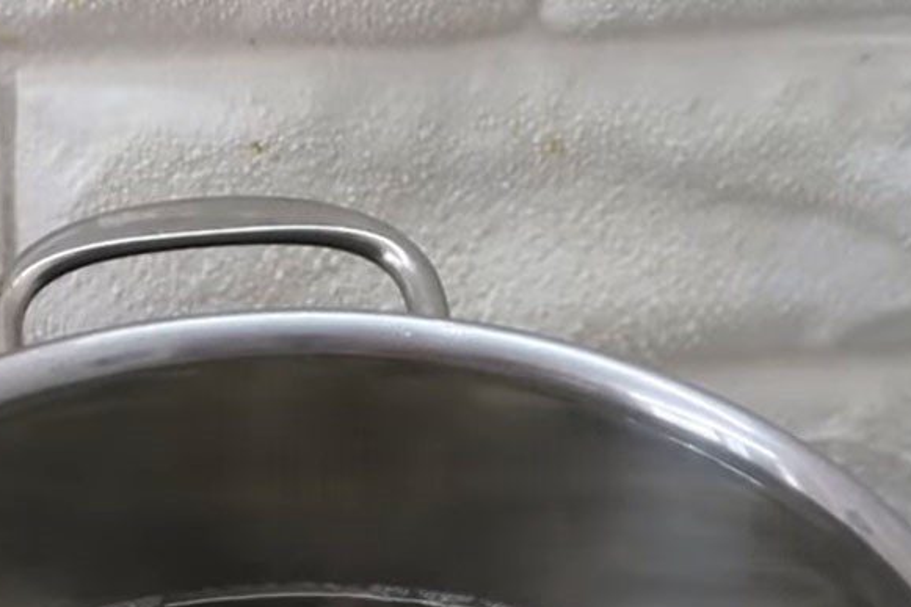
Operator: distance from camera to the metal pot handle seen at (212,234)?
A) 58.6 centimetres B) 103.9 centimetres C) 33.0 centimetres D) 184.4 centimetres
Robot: A
